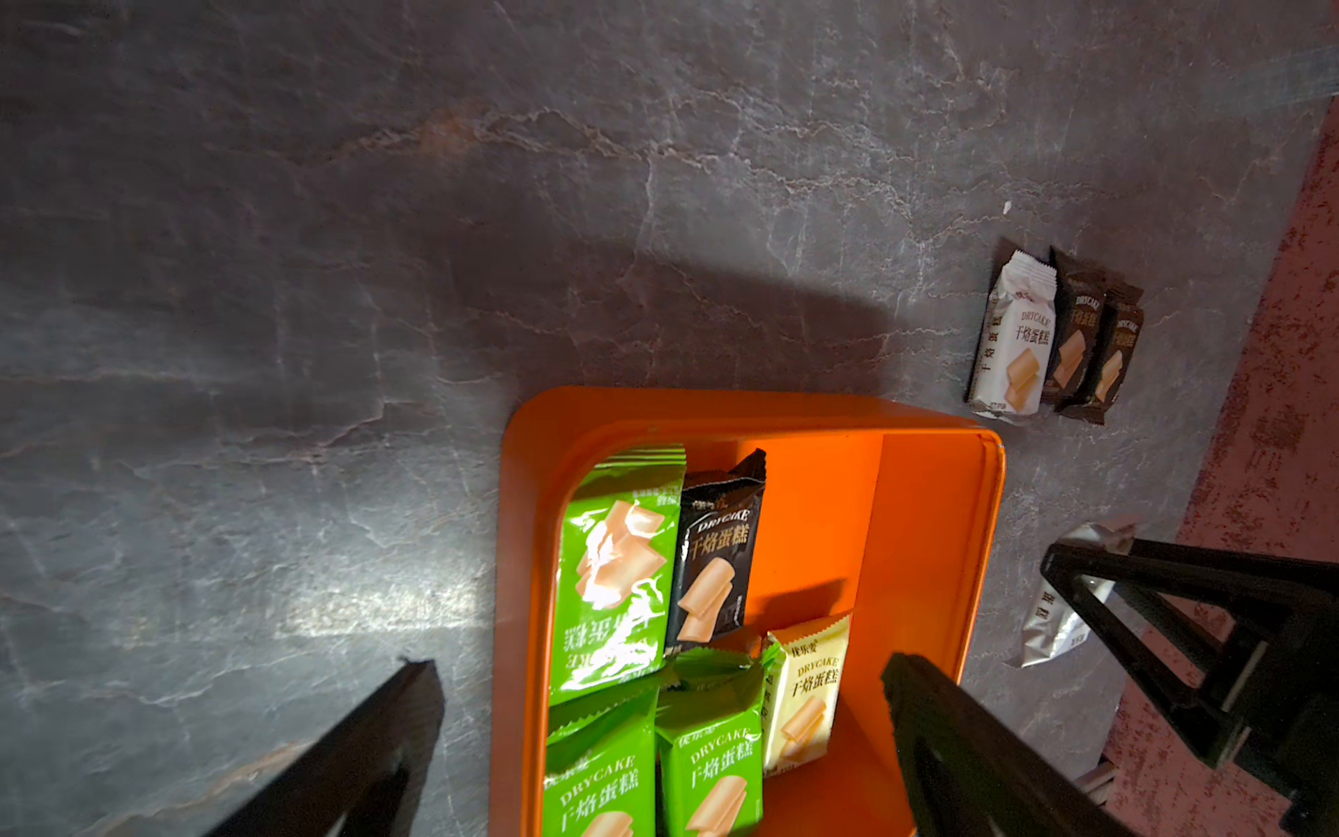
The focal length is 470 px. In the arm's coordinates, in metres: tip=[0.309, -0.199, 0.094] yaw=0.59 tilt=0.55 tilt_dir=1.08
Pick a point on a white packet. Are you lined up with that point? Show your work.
White packet: at (1011, 353)
Spot straight below the gripper: (584, 564)
Offset right in the image ≈ 0.248 m
Offset up in the image ≈ 0.046 m
Image right, in the arm's axes = (cos(yaw), sin(yaw)) = (cos(0.59), sin(0.59)) = (0.831, 0.556)
Image up, in the arm's axes = (-sin(yaw), cos(yaw)) = (-0.556, 0.831)
Move = offset right × image right + offset up × image up = 0.248 × (0.831, 0.556) + 0.046 × (-0.556, 0.831) = (0.181, 0.176) m
Target = tip + move = (0.309, -0.199) + (0.181, 0.176) = (0.490, -0.023) m
Length of the move = √(0.181² + 0.176²) = 0.252 m
Lined up (within 0.02 m)? 0.252 ≥ 0.02, so no
